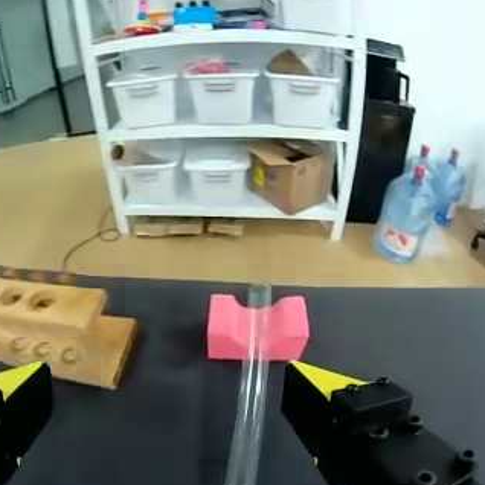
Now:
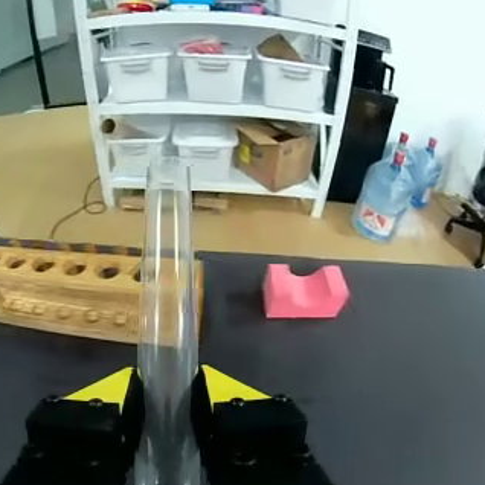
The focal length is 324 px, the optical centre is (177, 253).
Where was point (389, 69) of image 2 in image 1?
[404, 78]
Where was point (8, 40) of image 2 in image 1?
[30, 69]
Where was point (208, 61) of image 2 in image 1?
[213, 81]
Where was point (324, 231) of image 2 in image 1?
[343, 254]
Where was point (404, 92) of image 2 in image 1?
[420, 103]
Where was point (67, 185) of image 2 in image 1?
[84, 212]
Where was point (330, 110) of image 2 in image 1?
[344, 126]
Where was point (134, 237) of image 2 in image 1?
[147, 264]
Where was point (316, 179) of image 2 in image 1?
[335, 199]
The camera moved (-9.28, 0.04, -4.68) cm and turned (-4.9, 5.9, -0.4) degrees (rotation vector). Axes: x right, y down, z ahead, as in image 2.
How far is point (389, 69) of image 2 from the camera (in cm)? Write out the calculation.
Match in image 1: (404, 78)
Lens distortion: too large to triangulate
Depth ≈ 123.2 cm
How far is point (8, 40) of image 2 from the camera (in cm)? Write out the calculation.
Match in image 1: (30, 69)
Lens distortion: too large to triangulate
Depth ≈ 255.6 cm
